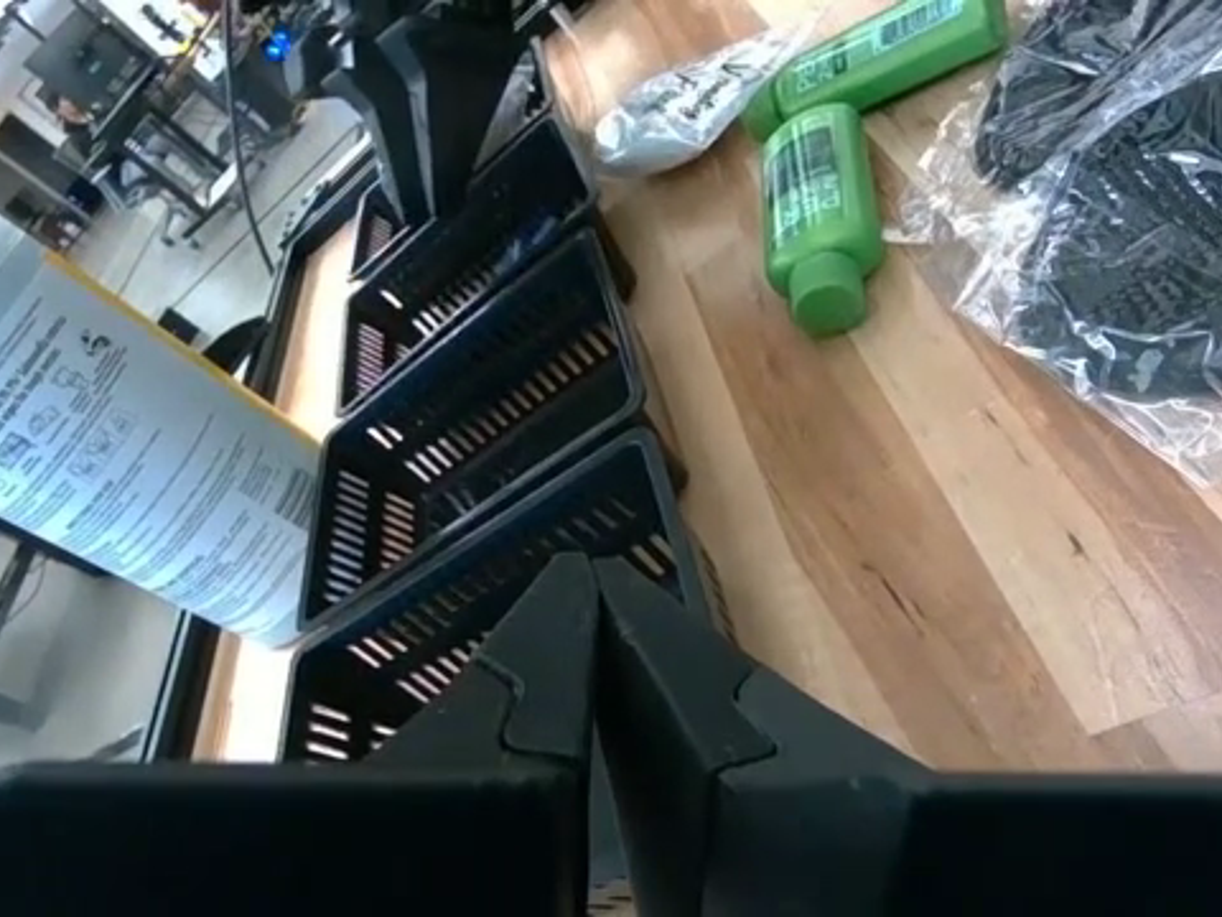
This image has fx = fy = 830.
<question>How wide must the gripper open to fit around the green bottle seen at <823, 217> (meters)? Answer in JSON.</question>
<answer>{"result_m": 0.038}</answer>
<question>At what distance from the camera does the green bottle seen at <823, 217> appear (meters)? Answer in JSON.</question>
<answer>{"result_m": 0.274}</answer>
